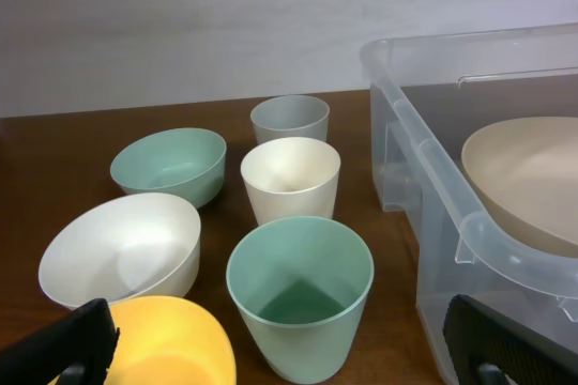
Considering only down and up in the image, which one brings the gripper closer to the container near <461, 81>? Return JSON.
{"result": "up"}

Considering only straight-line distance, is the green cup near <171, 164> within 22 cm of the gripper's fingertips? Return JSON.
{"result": false}

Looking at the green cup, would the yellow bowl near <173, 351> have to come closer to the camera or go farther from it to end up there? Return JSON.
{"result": "farther"}

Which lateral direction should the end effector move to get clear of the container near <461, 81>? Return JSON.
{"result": "left"}

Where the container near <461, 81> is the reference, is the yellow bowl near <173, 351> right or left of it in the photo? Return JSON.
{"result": "left"}

